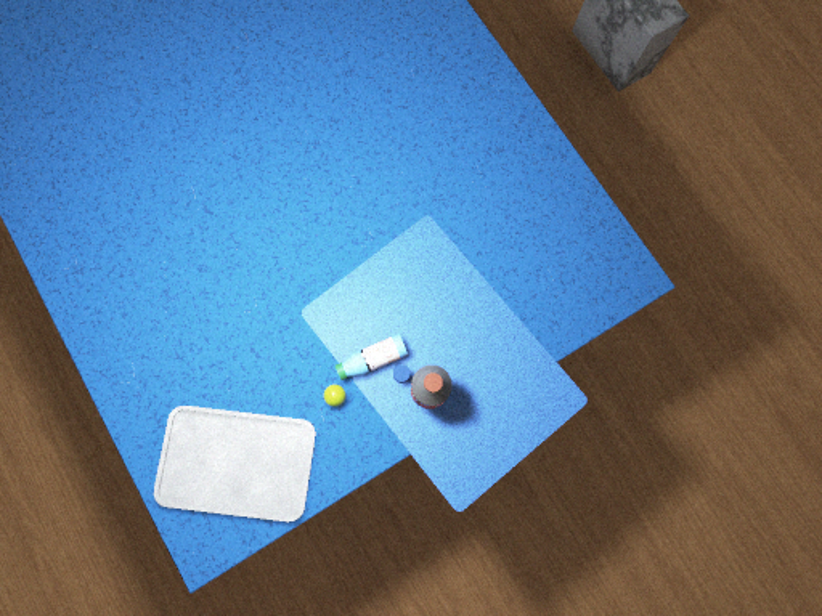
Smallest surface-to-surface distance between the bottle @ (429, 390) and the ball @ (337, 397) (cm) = 11.7
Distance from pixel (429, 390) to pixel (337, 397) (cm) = 19.3
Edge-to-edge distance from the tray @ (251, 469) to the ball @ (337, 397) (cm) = 4.5
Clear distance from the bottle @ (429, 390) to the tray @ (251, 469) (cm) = 18.3
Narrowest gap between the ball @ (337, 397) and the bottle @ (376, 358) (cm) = 0.9
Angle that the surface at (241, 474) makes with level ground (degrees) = 0
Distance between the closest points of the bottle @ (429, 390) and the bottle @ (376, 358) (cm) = 3.9
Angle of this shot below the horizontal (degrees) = 78
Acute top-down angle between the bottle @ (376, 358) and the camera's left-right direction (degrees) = 24
